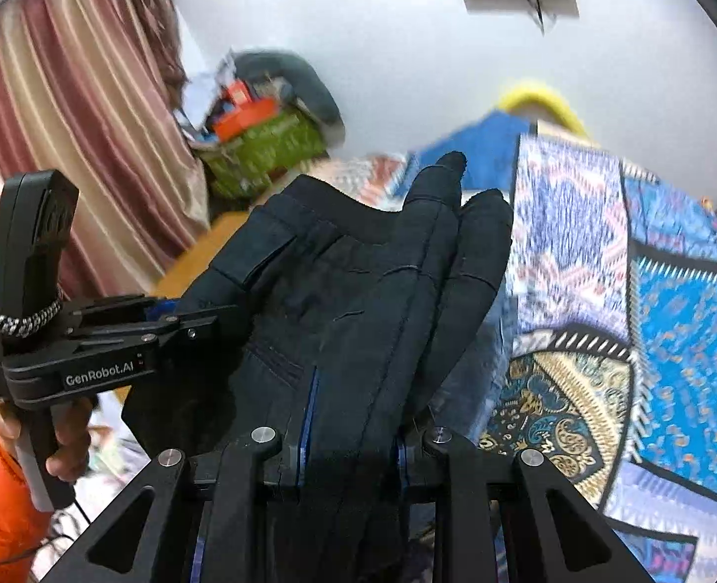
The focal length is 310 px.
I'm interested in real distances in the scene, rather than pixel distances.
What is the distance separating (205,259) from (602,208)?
2.454 ft

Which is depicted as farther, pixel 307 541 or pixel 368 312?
pixel 368 312

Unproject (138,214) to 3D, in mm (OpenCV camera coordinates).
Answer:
(-1038, -379, 1146)

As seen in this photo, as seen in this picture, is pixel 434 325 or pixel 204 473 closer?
pixel 204 473

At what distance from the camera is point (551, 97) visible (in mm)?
796

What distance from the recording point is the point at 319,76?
119.5 centimetres

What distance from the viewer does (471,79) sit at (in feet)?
3.016

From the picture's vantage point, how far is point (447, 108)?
3.497ft

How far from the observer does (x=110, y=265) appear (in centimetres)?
105.4

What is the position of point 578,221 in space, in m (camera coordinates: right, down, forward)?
(0.279, -0.092, 0.309)

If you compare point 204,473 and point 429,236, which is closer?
point 204,473

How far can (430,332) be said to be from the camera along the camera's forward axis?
10.3 cm

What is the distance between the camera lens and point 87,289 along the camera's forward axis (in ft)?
3.198

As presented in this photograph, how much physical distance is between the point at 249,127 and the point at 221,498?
4.352 feet

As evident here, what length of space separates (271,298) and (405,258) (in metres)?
0.098

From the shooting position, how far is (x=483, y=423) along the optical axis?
0.204 m

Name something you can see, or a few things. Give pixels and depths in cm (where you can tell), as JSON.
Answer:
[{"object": "cluttered green bag", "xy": [266, 147], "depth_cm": 116.7}, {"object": "blue patchwork quilt", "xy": [653, 321]}, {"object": "pants", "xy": [356, 291]}]

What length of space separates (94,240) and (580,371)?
159.1cm
